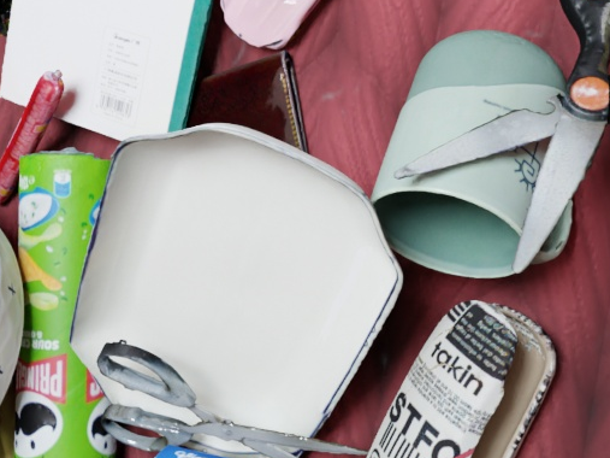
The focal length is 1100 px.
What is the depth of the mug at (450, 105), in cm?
57.2
